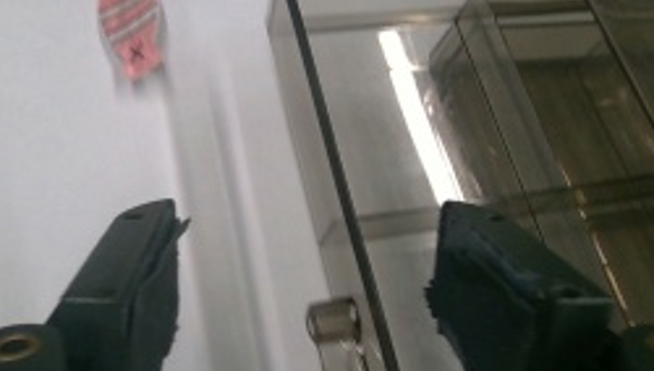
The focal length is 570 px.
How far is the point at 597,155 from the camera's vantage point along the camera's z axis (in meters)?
0.168

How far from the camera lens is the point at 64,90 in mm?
185

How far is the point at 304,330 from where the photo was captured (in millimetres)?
174

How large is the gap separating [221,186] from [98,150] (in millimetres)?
42

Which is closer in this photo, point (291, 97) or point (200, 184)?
point (200, 184)

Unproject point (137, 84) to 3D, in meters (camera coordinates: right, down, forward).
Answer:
(-0.067, -0.035, 0.195)

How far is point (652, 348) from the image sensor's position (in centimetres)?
6.8

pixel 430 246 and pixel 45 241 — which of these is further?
pixel 430 246

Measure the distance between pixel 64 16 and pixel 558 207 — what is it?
0.587ft

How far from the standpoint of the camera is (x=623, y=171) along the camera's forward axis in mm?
161

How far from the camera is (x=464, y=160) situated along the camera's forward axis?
0.728 feet

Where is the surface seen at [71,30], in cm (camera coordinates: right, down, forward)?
(-9.2, -5.6, 19.7)

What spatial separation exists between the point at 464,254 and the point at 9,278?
0.131 m

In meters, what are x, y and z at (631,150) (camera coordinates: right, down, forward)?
(0.079, -0.009, 0.159)

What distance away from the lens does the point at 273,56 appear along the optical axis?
0.218 meters

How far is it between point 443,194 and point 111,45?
0.431ft

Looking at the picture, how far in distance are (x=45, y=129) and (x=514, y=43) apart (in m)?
0.155

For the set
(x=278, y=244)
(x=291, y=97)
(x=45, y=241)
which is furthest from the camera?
(x=291, y=97)

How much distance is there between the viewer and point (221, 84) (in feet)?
0.673

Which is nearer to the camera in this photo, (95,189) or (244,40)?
(95,189)

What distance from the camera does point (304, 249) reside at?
186 millimetres

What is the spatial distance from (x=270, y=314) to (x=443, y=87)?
11.5 cm

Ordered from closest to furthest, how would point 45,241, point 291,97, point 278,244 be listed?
point 45,241 → point 278,244 → point 291,97
